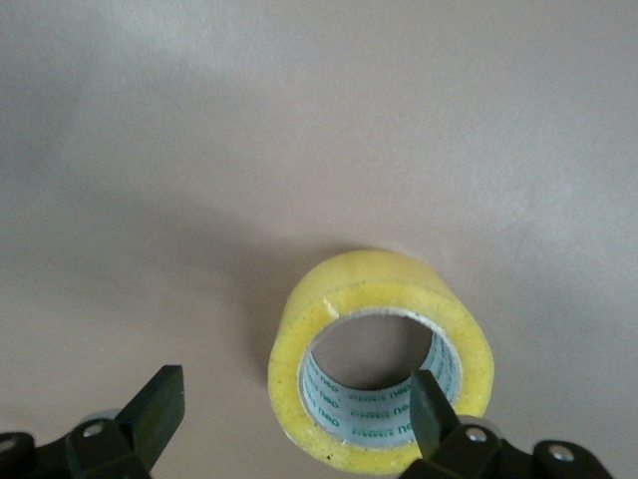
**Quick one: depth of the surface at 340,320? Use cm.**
Roughly 18.2 cm.

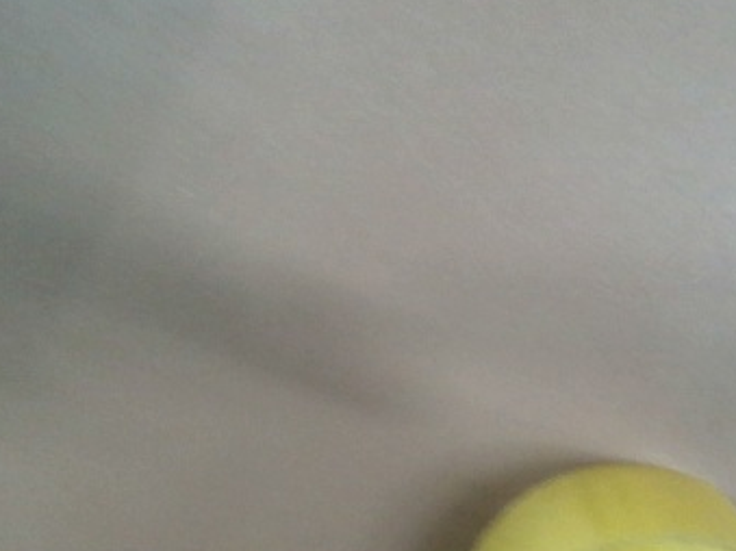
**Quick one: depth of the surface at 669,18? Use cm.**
Roughly 23.8 cm.

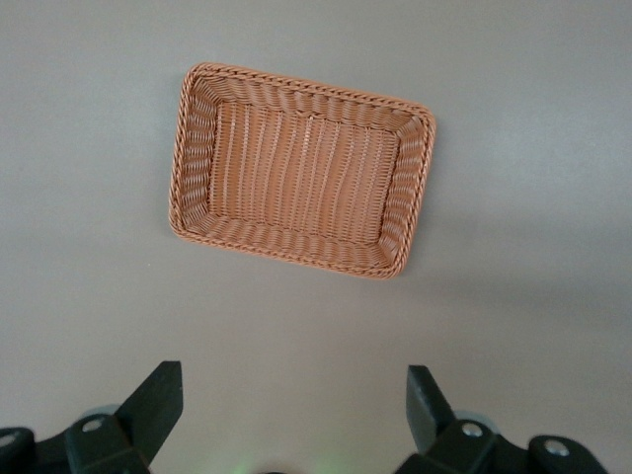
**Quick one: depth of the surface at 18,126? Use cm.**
Roughly 58.5 cm.

